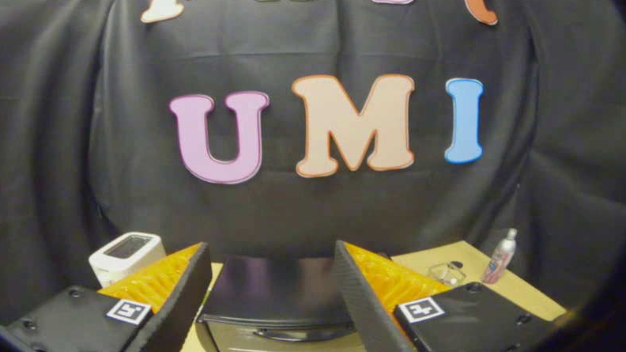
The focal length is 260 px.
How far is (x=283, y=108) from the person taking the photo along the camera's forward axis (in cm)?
68.8

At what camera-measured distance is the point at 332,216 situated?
2.542 ft

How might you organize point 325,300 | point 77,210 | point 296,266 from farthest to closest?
point 77,210 → point 296,266 → point 325,300

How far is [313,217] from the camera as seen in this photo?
0.77m

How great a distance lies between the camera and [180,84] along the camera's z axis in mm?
659

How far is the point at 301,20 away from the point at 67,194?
98.6 cm

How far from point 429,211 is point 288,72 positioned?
671mm

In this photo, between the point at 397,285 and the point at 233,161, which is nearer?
the point at 397,285

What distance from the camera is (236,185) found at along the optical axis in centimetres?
73.3

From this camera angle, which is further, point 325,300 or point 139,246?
point 139,246

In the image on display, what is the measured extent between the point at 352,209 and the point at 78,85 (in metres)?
1.02

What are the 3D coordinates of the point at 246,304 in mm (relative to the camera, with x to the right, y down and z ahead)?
(-96, 239, 355)

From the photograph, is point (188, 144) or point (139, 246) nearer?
point (139, 246)

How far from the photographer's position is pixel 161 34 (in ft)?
2.02

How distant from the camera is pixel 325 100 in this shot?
26.92 inches

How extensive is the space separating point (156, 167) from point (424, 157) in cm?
83.7

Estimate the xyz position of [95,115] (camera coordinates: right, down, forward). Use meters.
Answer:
(-0.748, -0.214, 0.639)

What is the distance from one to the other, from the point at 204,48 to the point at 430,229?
100.0 centimetres

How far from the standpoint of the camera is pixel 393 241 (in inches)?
32.17

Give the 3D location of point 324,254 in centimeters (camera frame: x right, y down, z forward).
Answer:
(4.2, 29.1, 80.6)

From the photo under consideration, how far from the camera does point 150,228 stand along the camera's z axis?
29.36 inches

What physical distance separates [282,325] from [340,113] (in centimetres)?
59.7

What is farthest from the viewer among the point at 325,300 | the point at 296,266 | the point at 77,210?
the point at 77,210
